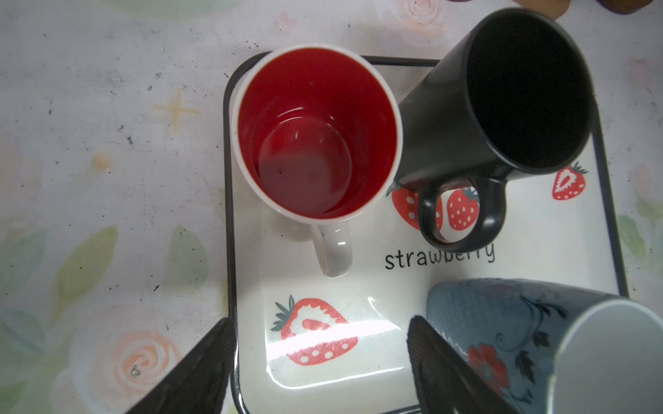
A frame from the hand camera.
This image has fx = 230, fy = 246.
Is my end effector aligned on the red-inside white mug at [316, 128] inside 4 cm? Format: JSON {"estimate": false}
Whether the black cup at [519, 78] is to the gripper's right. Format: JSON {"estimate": true}
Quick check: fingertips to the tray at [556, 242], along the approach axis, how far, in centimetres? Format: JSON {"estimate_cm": 12.1}
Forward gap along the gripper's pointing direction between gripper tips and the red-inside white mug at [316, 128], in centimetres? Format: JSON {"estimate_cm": 12.9}
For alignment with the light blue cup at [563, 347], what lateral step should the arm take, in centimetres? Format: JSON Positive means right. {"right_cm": 10.0}
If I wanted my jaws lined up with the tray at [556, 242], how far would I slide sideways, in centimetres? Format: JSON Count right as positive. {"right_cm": 23.0}
